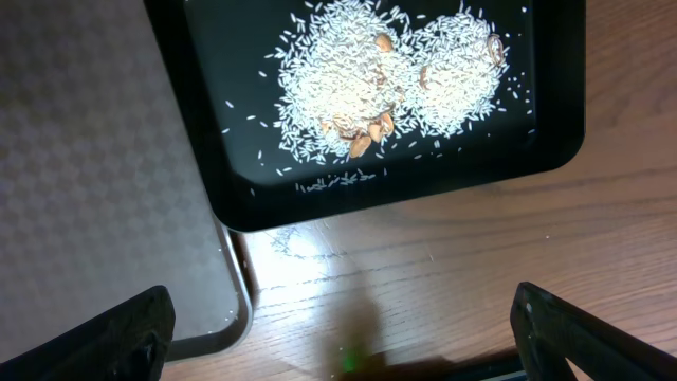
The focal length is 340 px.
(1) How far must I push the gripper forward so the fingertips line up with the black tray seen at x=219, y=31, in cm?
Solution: The black tray seen at x=219, y=31 is 20.0 cm ahead.
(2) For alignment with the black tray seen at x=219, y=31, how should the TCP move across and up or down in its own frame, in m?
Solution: Go 0.085 m to the left and 0.072 m up.
